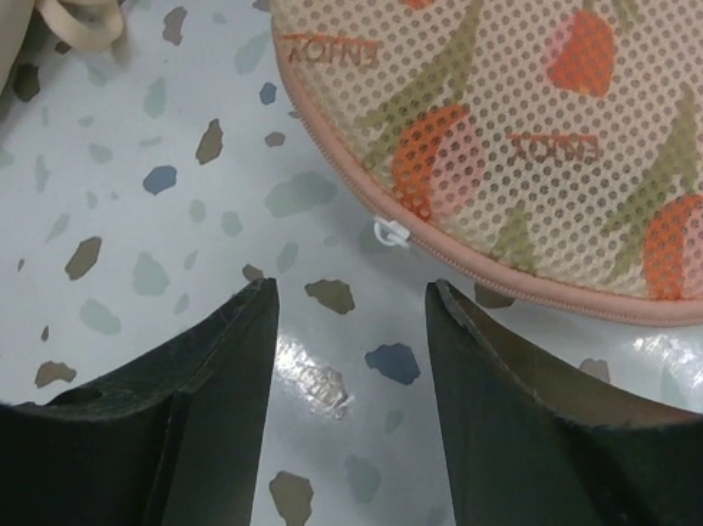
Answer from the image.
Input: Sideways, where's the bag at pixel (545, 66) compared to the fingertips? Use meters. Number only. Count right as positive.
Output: 0.046
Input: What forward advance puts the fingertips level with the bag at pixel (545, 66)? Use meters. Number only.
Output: 0.031
